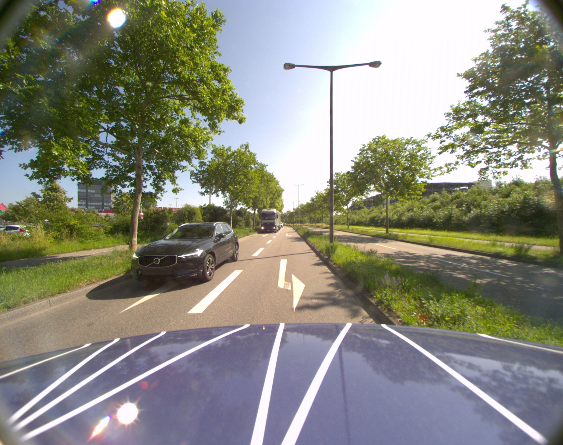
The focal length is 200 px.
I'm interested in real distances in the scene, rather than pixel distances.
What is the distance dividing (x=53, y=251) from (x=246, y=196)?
16589 millimetres

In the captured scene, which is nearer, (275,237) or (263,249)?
(263,249)

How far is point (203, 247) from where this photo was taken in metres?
5.44

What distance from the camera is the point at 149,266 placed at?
15.3 ft

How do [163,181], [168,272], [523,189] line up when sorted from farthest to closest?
[523,189]
[163,181]
[168,272]

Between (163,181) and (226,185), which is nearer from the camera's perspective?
(163,181)

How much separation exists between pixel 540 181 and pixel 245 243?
1225 inches

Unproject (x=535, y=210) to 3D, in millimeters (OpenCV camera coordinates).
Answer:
(22741, -1236, 17767)

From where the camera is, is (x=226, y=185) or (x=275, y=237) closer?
(x=226, y=185)

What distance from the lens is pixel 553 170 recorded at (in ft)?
33.7

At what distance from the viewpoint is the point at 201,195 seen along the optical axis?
21448 millimetres

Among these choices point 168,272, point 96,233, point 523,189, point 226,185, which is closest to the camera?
point 168,272

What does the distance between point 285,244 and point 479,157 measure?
13.3 metres

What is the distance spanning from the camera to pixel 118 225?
664 inches

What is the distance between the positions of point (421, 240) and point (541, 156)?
7722 millimetres

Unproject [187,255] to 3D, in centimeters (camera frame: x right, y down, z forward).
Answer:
(-230, 75, 477)

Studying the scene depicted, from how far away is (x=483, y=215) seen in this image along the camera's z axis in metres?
22.3

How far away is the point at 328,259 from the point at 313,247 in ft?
17.0

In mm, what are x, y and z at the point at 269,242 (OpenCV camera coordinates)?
(-1163, 1530, 17249)

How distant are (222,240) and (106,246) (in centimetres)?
1299

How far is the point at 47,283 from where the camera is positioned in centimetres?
469

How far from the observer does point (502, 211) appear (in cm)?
2015

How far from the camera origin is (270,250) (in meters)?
12.2
